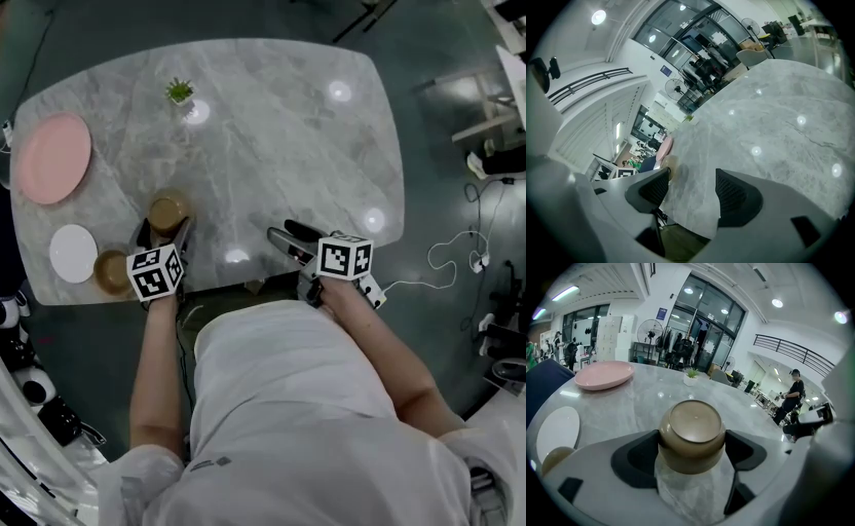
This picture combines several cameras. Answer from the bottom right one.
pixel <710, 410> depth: 10.6 centimeters.
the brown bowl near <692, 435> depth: 9.1 centimeters.
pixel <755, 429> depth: 26.2 centimeters.
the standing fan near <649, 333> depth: 154.4 centimeters.
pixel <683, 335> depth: 253.1 centimeters.
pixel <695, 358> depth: 357.0 centimeters.
